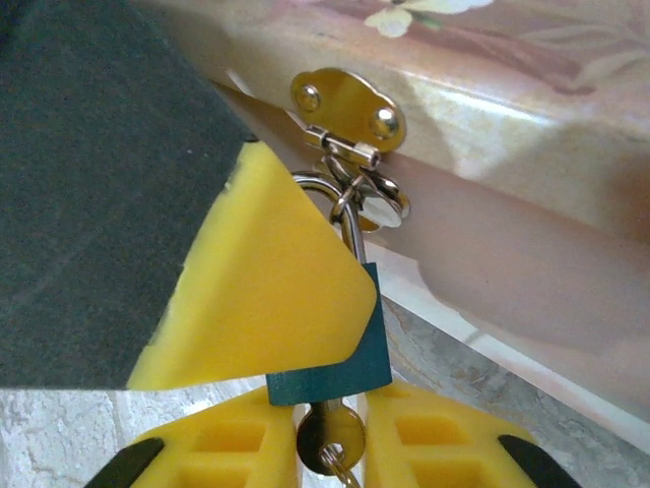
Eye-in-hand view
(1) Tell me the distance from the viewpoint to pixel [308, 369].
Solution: approx. 7.4 cm
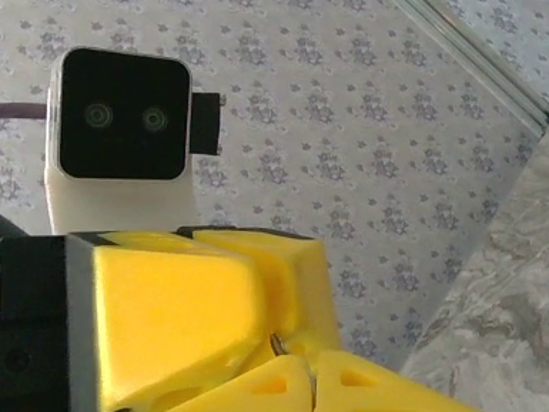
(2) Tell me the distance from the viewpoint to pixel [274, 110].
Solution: approx. 80.1 cm
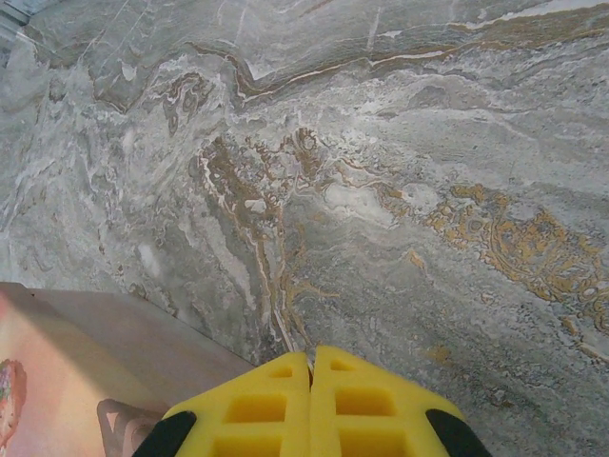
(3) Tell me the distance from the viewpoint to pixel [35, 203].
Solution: approx. 37.7 cm
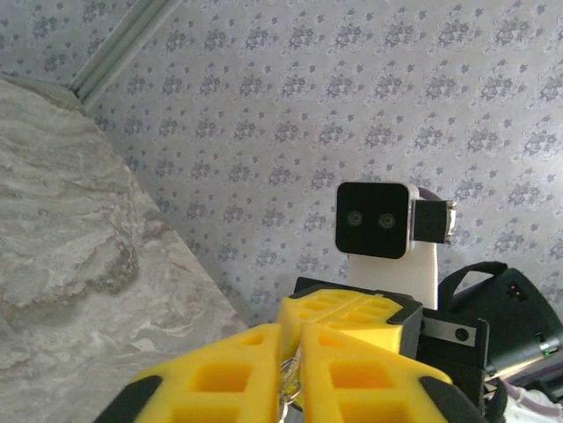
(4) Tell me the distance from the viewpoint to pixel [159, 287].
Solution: approx. 57.0 cm
